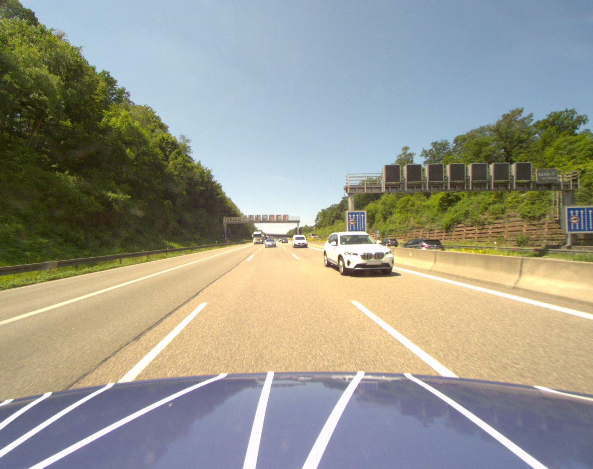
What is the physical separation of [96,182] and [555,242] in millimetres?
47798

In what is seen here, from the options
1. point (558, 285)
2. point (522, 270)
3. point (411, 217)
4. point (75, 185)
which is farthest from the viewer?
point (411, 217)

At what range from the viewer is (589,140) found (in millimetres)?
48252

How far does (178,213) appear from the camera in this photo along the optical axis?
1974 inches

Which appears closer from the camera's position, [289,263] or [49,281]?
[49,281]

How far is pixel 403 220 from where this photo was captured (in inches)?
2523

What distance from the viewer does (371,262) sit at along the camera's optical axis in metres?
11.2

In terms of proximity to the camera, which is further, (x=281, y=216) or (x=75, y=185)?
(x=281, y=216)

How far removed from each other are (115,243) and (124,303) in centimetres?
2128

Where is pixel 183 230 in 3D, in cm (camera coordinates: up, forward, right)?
(60, 4516, -2034)

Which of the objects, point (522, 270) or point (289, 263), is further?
point (289, 263)

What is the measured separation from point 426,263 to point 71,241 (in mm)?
23887

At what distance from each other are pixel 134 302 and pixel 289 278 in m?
5.55

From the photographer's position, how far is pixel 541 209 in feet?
107

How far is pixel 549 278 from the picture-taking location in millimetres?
6697

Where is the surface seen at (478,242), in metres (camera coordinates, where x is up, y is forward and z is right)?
(-1.02, 36.04, 22.41)

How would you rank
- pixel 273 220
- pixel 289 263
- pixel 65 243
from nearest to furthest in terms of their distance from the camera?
pixel 289 263, pixel 65 243, pixel 273 220

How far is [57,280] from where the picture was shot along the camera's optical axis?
1064cm

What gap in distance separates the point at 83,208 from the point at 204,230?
4728 cm

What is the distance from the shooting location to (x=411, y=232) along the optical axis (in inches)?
2321

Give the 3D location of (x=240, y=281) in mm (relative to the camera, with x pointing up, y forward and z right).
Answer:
(-1798, 9939, -2208)

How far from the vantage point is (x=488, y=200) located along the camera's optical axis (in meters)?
40.2

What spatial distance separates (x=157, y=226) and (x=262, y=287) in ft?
119
